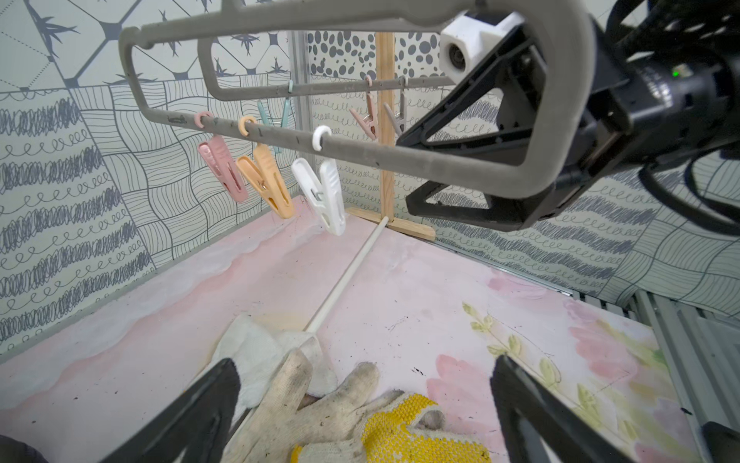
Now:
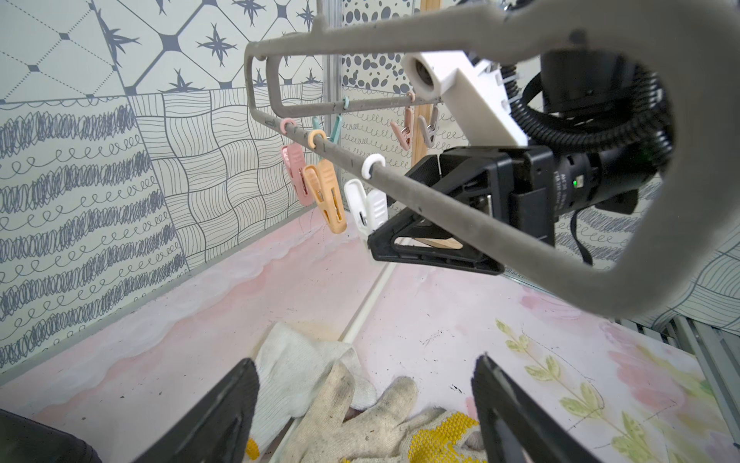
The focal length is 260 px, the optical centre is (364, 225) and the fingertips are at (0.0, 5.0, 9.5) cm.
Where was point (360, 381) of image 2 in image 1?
[320, 369]
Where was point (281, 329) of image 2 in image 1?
[241, 322]
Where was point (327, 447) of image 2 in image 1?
[279, 434]
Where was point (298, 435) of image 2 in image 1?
[252, 425]
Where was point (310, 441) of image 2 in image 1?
[263, 430]
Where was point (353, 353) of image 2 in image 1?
[315, 341]
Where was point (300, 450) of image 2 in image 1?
[251, 439]
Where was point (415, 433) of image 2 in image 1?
[370, 416]
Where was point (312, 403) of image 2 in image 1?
[267, 392]
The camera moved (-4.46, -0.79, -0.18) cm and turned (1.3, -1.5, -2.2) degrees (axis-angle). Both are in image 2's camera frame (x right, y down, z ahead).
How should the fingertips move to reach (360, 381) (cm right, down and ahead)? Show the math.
In image 1: (320, 369)
Lens distortion: small
With the camera's turn undone = (320, 369) rotated by (-1.3, 1.5, 2.2) degrees = (321, 374)
Parallax in x = 321 - 360 = -39 px
Pixels from centre = 321 - 364 = -43 px
Depth = (focal length · move right - pixels from centre · move ahead) / parallax = (260 · (-4.46) - (-43) · (-0.18)) / (-39) = (-1159.6 - 7.74) / (-39) = -1167.34 / (-39) = 29.9 cm
Right of the camera ≈ -0.5 cm
Down from the camera ≈ 16.8 cm
From the fingertips = (right, down, depth) - fingertips = (-0.5, 16.8, 29.9) - (0.0, 5.0, 9.5) = (-0.5, 11.8, 20.4) cm
Between the fingers? no
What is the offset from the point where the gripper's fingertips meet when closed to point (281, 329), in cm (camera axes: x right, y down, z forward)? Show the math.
In image 1: (241, 322)
Lens distortion: small
With the camera's turn undone = (241, 322) rotated by (-1.3, 1.5, 2.2) degrees = (245, 323)
Parallax in x = 245 - 281 = -36 px
Pixels from centre = 245 - 364 = -119 px
Depth = (focal length · move right - pixels from centre · move ahead) / parallax = (260 · (-4.46) - (-119) · (-0.18)) / (-36) = (-1159.6 - 21.42) / (-36) = -1181.02 / (-36) = 32.8 cm
Right of the camera ≈ -10.5 cm
Down from the camera ≈ 12.4 cm
From the fingertips = (right, down, depth) - fingertips = (-10.5, 12.4, 32.8) - (0.0, 5.0, 9.5) = (-10.5, 7.4, 23.3) cm
Between the fingers? no
